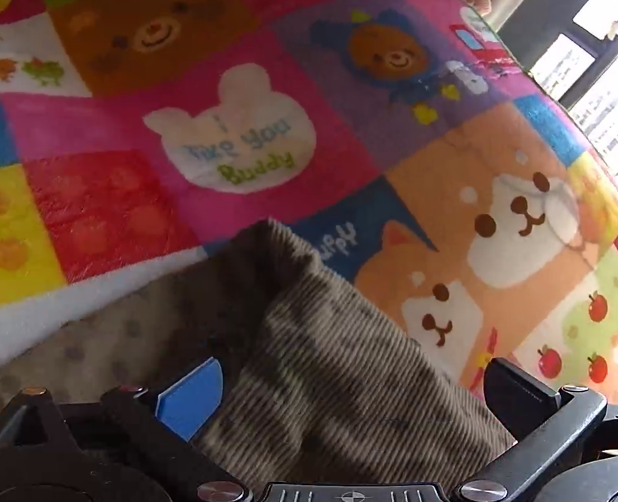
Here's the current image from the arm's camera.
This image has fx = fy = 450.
The scene depth at the blanket seen at [111, 196] is 0.262 m.
Comparing pixel [421, 8] with pixel [12, 70], the object at greater depth is pixel [421, 8].
Out of pixel [180, 388] and pixel [165, 176], closest to the camera is pixel [180, 388].
Pixel [257, 104] lies at roughly 0.391 m from the camera.
The estimated distance from pixel [12, 70] to the blanket seen at [111, 196] is 0.196 m.
Of pixel [477, 341] and pixel [134, 26], the one farther from the camera is pixel [134, 26].
